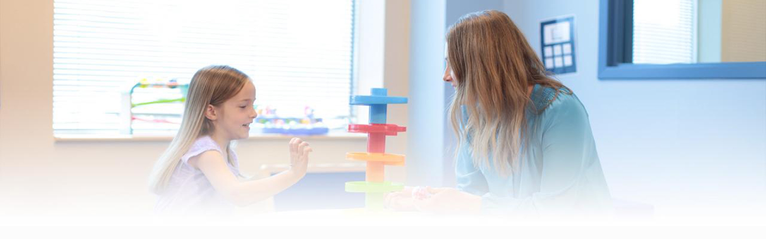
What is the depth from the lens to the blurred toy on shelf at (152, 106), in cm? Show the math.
Edge pixels: (123, 102), (184, 102)
Physical size across the line of sight ≈ 25.1 cm
Size in the image = 184 − 123 = 61 px
Focal length ≈ 690 px
Distance from the camera = focal length × physical size / size in the image = 690 × 25.1 / 61 = 283.9 cm
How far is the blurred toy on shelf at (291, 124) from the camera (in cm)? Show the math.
Edge pixels: (252, 127), (328, 127)
Physical size across the line of sight ≈ 32.3 cm
Size in the image = 328 − 252 = 76 px
Distance from the camera = focal length × physical size / size in the image = 690 × 32.3 / 76 = 293.2 cm
